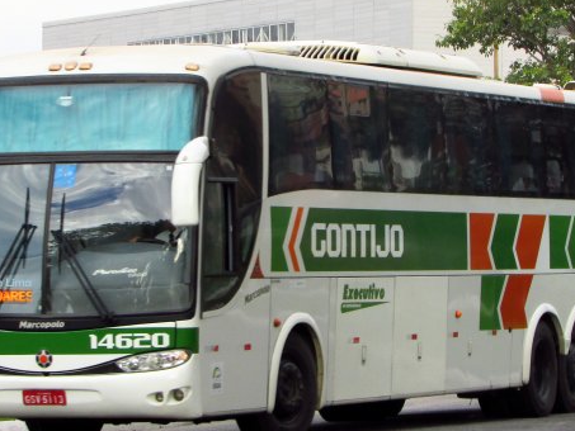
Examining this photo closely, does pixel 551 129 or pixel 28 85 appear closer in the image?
pixel 28 85

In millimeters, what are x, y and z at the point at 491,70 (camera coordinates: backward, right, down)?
(-79789, 9310, -6622)

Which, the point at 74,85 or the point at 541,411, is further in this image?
the point at 541,411

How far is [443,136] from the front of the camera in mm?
17208

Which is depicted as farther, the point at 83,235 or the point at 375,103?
the point at 375,103

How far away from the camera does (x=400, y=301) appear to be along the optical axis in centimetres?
1647

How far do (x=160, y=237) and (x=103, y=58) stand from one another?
1708 mm

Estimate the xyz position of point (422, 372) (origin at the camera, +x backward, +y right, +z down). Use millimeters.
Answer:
(-16773, 1287, 1500)

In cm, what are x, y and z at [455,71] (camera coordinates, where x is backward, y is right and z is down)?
(-1819, 174, -150)

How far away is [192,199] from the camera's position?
1247 cm

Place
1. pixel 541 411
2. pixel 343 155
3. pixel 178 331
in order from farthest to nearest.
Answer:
pixel 541 411 → pixel 343 155 → pixel 178 331

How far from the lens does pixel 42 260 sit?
1334 centimetres

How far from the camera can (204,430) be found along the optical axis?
691 inches

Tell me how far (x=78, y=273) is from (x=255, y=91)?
7.39ft

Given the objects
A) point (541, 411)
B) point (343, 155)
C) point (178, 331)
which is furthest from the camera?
point (541, 411)

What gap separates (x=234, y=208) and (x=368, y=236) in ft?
8.05

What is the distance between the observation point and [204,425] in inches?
727

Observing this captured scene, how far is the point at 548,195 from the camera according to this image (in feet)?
62.6

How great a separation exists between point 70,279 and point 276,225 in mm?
2009

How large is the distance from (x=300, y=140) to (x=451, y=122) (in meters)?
2.92

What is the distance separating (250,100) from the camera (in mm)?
14270

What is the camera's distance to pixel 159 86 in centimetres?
1374

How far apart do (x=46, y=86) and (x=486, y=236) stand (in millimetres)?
5694
